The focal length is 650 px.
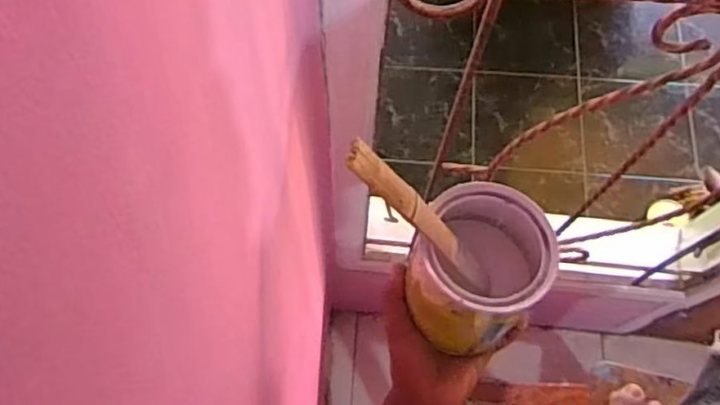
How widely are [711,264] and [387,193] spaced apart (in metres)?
0.955

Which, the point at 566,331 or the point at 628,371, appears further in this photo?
the point at 566,331

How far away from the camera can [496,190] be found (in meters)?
0.516

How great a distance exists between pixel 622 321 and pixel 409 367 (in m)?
1.109

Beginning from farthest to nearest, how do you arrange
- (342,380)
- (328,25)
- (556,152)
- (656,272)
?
(556,152) → (342,380) → (656,272) → (328,25)

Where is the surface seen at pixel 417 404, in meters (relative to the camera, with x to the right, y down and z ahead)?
(0.049, 0.173, 0.558)

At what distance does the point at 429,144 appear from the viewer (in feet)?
6.351

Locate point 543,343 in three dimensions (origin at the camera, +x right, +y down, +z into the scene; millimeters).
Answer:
(489, 377, 1761)

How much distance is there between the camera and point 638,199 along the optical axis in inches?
71.88

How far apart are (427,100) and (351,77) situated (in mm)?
1308

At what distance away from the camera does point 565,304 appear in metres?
1.633

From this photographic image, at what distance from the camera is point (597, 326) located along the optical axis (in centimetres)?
158.4

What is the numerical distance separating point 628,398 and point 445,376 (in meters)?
0.424

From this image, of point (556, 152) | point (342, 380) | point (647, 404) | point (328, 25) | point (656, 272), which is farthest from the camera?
point (556, 152)

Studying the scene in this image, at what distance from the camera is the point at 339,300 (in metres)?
1.531

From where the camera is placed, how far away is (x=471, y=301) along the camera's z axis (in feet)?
1.588

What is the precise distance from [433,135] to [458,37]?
0.289 m

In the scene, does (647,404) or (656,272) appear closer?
(647,404)

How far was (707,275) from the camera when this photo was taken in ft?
3.902

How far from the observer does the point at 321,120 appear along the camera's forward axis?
0.695 meters

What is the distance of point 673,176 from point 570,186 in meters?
0.276

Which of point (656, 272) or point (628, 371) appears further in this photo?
point (656, 272)

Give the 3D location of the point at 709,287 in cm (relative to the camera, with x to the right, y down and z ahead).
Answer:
(64.2, 15.5, 122.0)
